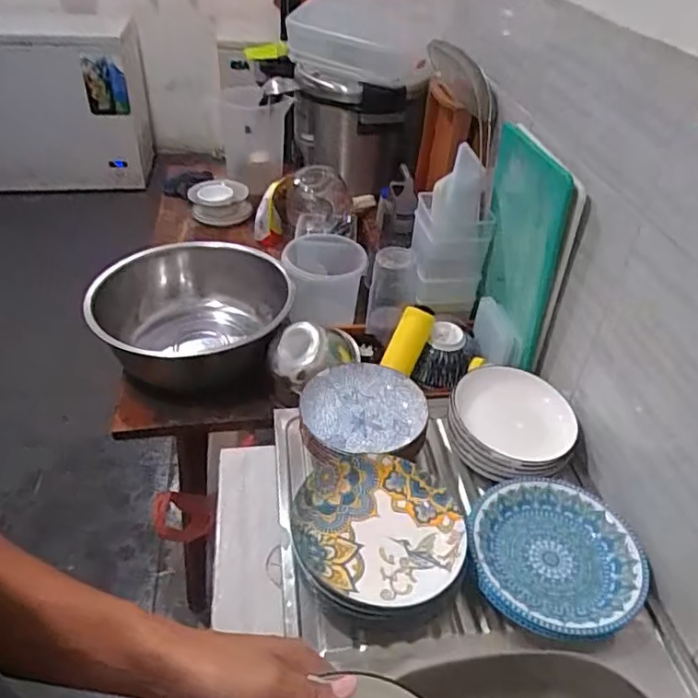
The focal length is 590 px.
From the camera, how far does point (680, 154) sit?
67.9 centimetres

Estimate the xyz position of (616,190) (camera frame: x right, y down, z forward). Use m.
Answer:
(0.372, -0.221, 0.820)

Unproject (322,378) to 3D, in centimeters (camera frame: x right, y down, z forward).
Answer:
(-4.3, 4.8, 97.3)

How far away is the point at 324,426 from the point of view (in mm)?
910

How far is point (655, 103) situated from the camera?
771 mm

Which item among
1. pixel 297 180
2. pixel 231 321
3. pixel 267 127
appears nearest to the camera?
pixel 231 321

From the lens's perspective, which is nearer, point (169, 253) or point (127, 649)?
point (127, 649)

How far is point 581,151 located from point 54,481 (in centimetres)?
169.7

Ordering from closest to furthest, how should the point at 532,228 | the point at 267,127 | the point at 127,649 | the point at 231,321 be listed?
the point at 127,649 → the point at 532,228 → the point at 231,321 → the point at 267,127

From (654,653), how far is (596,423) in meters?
0.333

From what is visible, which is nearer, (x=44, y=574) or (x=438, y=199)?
(x=44, y=574)

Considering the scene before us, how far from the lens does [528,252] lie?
3.471 feet

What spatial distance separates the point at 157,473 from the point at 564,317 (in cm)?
137.0

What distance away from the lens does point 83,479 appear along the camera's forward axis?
1.845 m

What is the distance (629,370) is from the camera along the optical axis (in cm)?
84.9

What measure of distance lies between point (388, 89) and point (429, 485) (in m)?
1.027

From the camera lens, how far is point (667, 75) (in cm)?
73.8

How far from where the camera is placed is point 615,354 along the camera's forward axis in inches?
34.79

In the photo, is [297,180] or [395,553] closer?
[395,553]

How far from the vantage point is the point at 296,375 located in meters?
1.041

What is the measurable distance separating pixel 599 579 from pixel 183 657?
58.6 centimetres

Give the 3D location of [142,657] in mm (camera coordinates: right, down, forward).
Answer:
(-141, 210, 402)

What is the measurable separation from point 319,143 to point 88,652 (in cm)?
142.0
